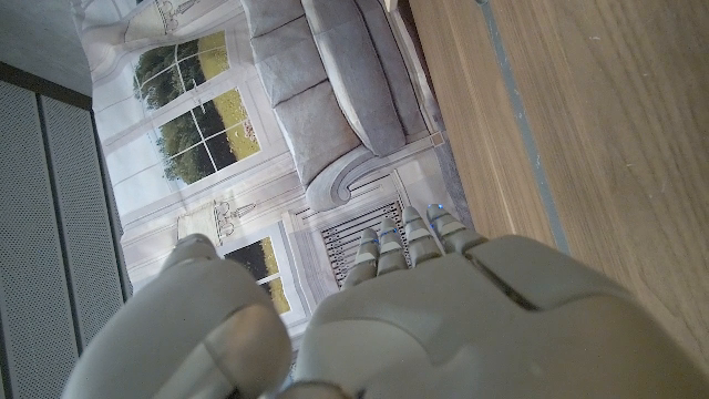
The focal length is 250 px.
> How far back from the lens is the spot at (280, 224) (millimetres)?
Around 582 millimetres.
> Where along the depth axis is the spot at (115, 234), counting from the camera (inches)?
Around 50.7 inches.
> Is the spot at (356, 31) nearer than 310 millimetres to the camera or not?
No.
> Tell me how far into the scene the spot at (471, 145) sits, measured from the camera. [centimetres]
Around 43.5 centimetres.
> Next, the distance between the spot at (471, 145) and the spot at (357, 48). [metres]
Around 0.335 metres.
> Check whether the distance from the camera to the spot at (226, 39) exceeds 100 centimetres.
No.
